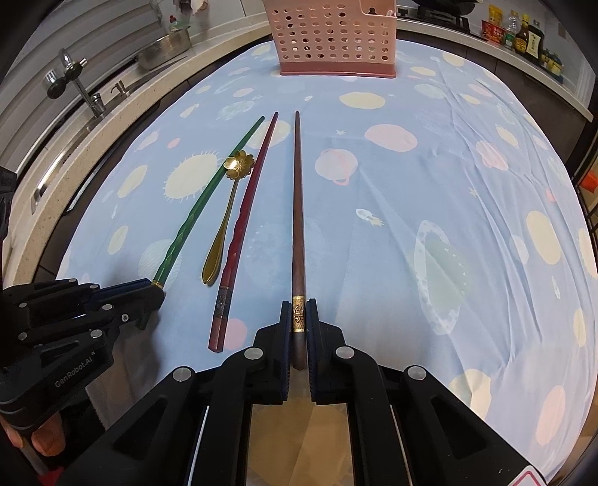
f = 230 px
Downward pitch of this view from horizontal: 60 deg
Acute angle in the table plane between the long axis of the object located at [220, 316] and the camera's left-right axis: 80 deg
